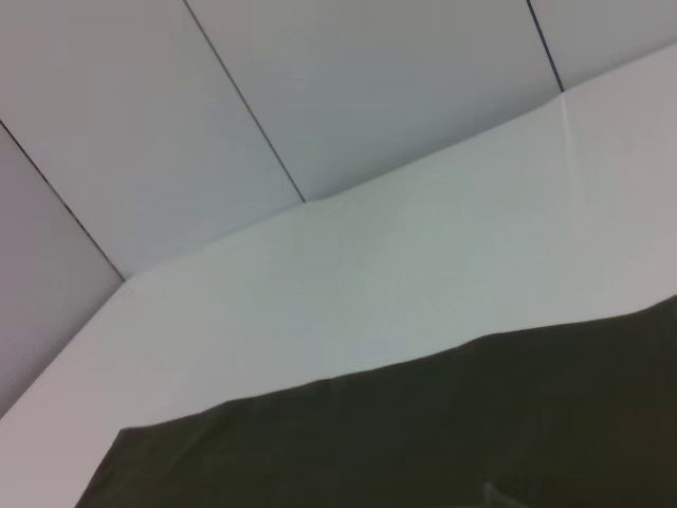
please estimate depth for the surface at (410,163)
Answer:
That's 89.0 cm.
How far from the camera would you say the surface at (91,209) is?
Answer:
The depth is 107.3 cm.
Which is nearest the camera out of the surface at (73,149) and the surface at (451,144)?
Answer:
The surface at (451,144), it seems.
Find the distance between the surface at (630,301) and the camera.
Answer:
Somewhere near 42.4 cm.
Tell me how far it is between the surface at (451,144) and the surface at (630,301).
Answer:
Straight line: 48.1 cm.
